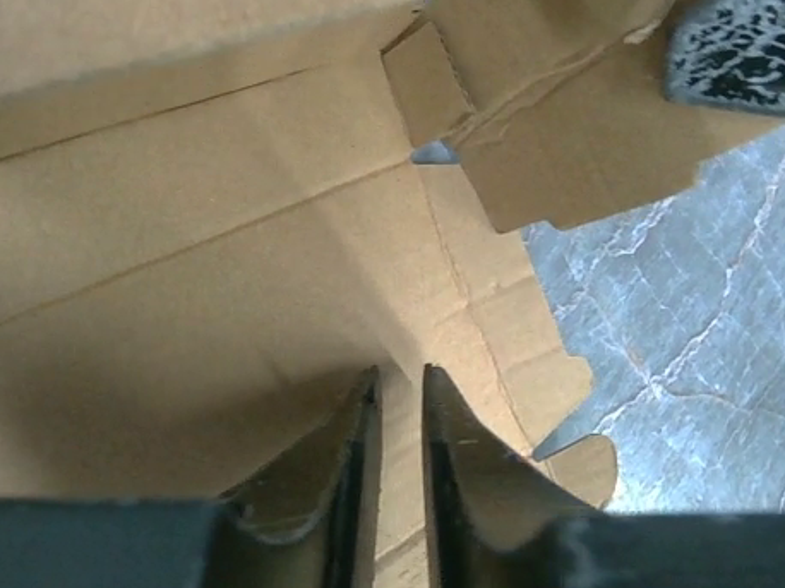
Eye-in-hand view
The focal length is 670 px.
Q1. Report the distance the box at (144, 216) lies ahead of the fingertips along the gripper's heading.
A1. 1.5 centimetres

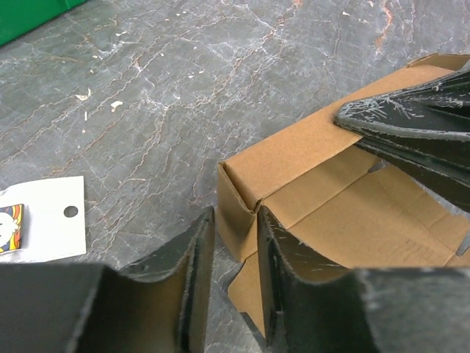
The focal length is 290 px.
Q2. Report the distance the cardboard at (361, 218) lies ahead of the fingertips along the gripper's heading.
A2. 2.8 centimetres

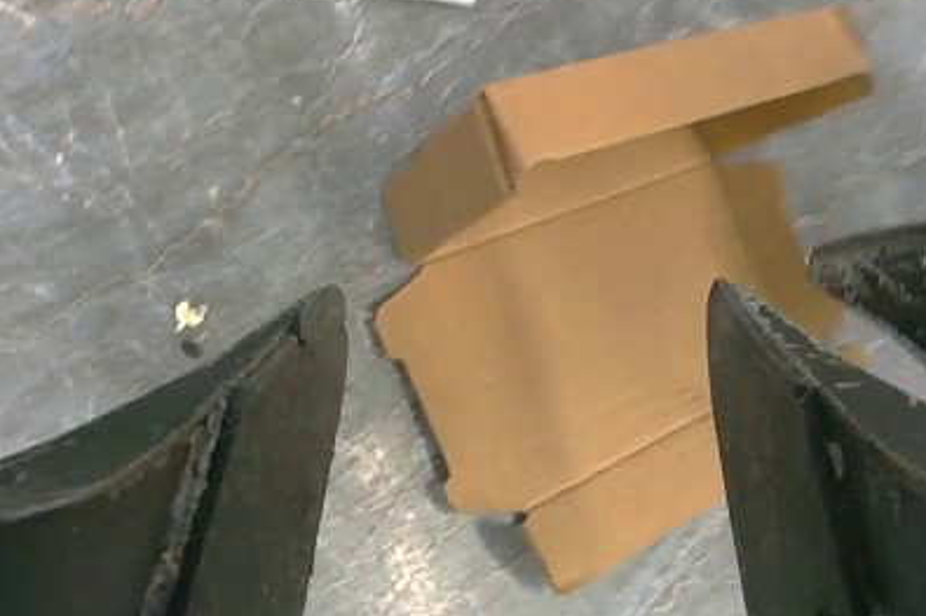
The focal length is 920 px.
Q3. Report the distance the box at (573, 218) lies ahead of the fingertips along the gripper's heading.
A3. 11.4 centimetres

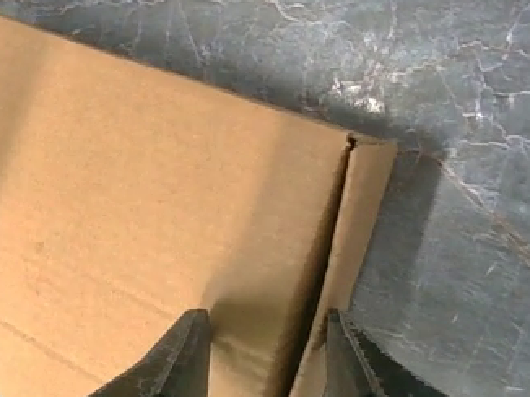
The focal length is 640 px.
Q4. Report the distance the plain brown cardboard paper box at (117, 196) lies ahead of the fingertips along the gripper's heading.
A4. 3.2 centimetres

